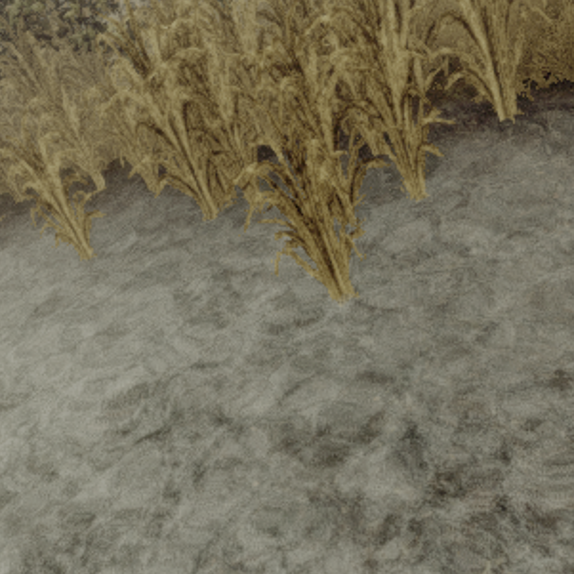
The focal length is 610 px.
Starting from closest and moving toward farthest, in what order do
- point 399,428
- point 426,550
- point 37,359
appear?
1. point 426,550
2. point 399,428
3. point 37,359

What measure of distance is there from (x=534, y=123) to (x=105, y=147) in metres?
4.59

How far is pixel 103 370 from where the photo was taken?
396cm

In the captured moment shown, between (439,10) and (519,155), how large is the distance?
10.3ft

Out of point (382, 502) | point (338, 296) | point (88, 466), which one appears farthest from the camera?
point (338, 296)

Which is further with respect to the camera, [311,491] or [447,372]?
[447,372]

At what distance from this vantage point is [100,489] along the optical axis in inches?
126

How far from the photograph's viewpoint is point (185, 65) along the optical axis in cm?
419

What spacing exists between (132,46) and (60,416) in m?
2.65

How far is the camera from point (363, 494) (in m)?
2.81

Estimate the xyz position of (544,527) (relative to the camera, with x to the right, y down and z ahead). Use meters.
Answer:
(0.87, 0.82, 2.52)

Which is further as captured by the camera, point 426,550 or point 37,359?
point 37,359

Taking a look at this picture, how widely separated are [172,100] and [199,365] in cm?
204

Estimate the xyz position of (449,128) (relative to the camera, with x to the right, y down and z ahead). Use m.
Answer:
(1.25, -1.29, 5.03)

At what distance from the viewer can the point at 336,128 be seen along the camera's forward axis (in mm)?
3898

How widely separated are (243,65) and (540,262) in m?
3.04

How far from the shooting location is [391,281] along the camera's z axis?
3.82 m

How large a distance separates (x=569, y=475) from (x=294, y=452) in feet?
3.58

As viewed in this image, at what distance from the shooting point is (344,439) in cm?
305

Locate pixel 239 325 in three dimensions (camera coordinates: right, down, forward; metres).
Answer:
(-0.33, 0.22, 3.91)

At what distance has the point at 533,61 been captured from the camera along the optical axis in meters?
5.18

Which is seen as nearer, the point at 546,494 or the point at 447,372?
the point at 546,494

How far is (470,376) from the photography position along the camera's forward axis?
3.12 metres
